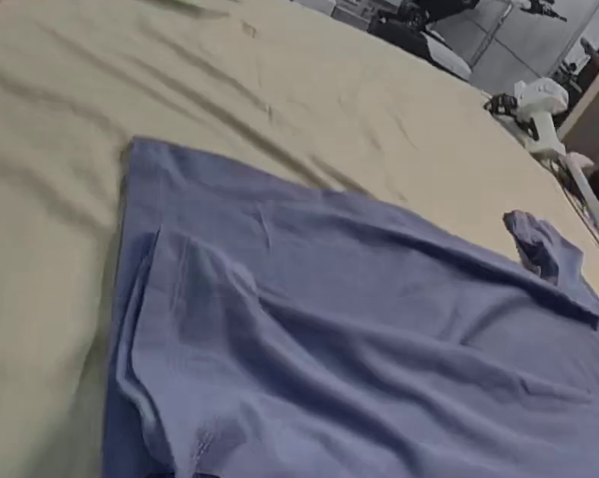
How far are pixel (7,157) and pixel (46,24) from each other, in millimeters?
259

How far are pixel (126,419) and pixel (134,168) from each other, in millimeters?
174

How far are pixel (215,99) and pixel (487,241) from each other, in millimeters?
322

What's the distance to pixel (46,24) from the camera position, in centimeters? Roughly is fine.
39

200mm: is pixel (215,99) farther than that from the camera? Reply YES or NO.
YES

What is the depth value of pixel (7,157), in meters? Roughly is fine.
0.23

